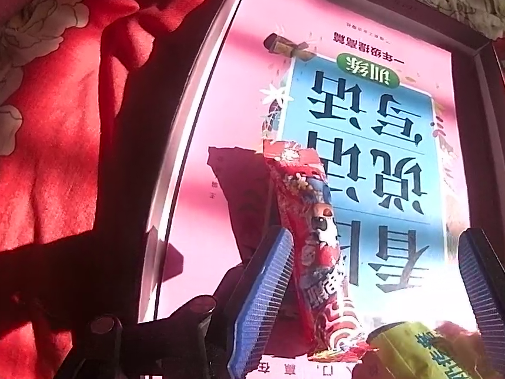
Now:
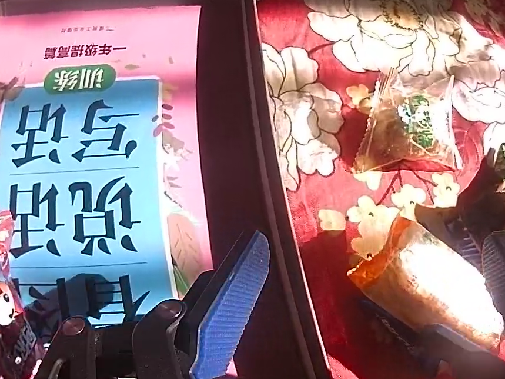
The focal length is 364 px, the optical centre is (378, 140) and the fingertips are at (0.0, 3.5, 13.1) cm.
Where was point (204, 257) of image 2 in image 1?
[464, 229]
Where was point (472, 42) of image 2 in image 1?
out of view
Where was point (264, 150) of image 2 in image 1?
out of view
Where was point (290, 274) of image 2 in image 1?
out of view
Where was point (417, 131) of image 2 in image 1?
out of view
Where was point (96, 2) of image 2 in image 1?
[372, 14]
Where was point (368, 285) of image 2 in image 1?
out of view
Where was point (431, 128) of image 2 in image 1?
out of view
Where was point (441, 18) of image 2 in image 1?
out of view
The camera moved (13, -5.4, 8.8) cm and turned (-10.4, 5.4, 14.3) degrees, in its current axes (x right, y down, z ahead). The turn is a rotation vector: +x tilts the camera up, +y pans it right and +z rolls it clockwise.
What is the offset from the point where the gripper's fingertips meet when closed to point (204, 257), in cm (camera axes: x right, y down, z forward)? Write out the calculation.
In image 1: (464, 229)
Lens distortion: too large to triangulate
Estimated depth ≈ 15.9 cm
Right of the camera ≈ -8.7 cm
Down from the camera ≈ 5.8 cm
From the fingertips = (right, down, depth) - fingertips = (-8.7, 5.8, 15.9) - (0.0, 3.5, 13.1) = (-8.7, 2.3, 2.8) cm
If I closed now, would that point be between the fingertips? no
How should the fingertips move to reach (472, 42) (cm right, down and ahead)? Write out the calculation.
In image 1: out of view, so can't triangulate
Estimated depth ≈ 31.2 cm
Right of the camera ≈ 8.5 cm
Down from the camera ≈ -8.8 cm
From the fingertips = (right, down, depth) - fingertips = (8.5, -8.8, 31.2) - (0.0, 3.5, 13.1) = (8.5, -12.3, 18.1) cm
If I closed now, would that point be between the fingertips? no
